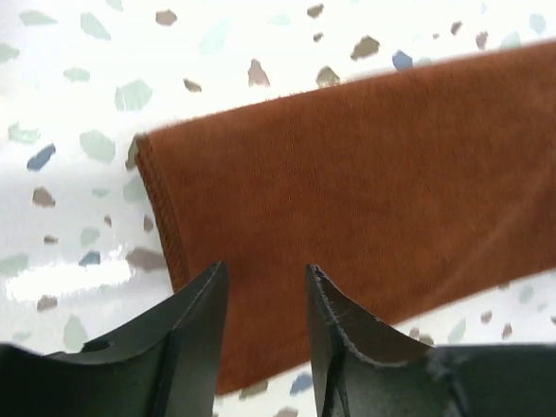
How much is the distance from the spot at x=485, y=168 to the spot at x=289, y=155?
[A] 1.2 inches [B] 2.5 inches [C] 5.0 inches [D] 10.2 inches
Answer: C
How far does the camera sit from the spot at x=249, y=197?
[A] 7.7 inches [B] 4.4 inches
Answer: A
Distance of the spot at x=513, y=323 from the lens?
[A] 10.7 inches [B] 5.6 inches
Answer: A
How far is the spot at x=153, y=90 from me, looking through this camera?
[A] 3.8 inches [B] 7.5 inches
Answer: B
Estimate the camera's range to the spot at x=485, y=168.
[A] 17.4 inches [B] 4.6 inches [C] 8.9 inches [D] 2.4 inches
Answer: C
